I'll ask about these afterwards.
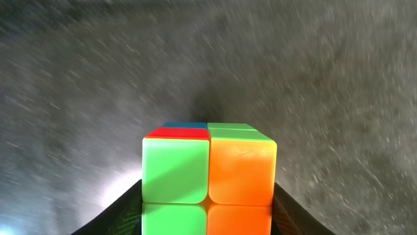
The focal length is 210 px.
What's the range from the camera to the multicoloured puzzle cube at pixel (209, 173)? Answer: I'd say 0.082 m.
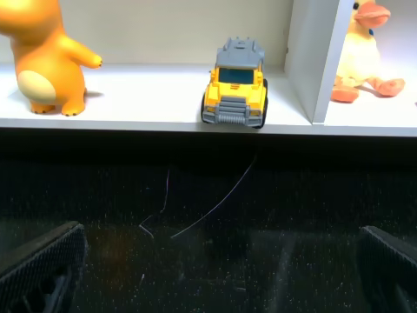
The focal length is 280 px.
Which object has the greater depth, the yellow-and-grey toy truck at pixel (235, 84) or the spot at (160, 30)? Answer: My answer is the spot at (160, 30).
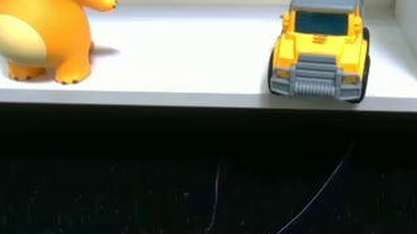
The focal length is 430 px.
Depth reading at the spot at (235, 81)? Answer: 0.313 m, roughly.
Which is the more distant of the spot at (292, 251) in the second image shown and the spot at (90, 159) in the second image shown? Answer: the spot at (90, 159) in the second image shown
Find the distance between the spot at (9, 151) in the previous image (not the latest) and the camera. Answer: It's 0.413 m away.
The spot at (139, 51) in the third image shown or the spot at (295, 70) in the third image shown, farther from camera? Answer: Looks like the spot at (139, 51) in the third image shown.
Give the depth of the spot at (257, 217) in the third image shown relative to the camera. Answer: Roughly 0.323 m from the viewpoint.
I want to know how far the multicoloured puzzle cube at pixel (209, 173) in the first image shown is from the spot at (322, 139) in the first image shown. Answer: That's roughly 0.138 m.
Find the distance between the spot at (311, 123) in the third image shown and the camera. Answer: 0.428 m, roughly.
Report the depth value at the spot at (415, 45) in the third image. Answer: Looks like 0.332 m.
